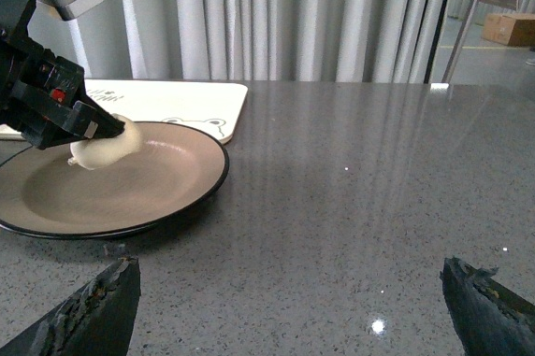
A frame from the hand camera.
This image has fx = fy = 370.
Input: Is the plate at column 37, row 195 still farther away than 100 millimetres along the line the tool tip is pointing? Yes or no?
Output: yes
Input: Where does the plate at column 37, row 195 sit, left or right, with respect to the gripper?
Output: The answer is left.
